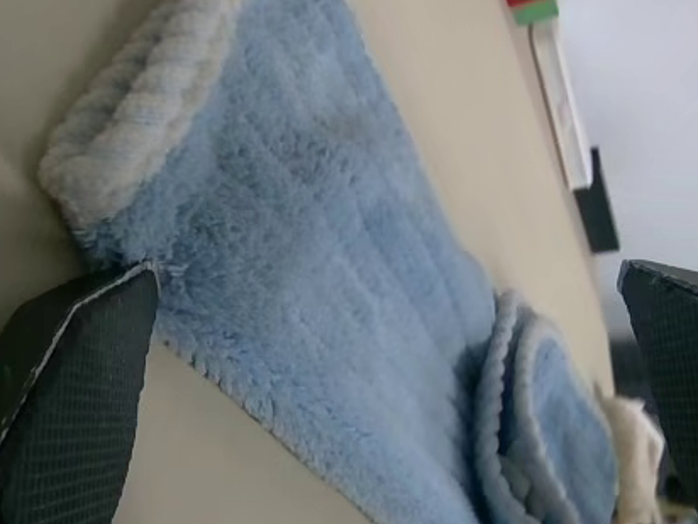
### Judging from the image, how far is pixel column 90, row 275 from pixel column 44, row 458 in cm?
around 2.6 centimetres

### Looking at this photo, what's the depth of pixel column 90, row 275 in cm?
around 8.3 centimetres

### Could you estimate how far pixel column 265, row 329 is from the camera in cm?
around 11.7 centimetres

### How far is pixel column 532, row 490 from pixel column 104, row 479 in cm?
around 16.9 centimetres

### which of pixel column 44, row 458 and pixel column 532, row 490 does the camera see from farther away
pixel column 532, row 490

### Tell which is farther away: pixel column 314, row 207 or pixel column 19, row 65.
pixel column 314, row 207

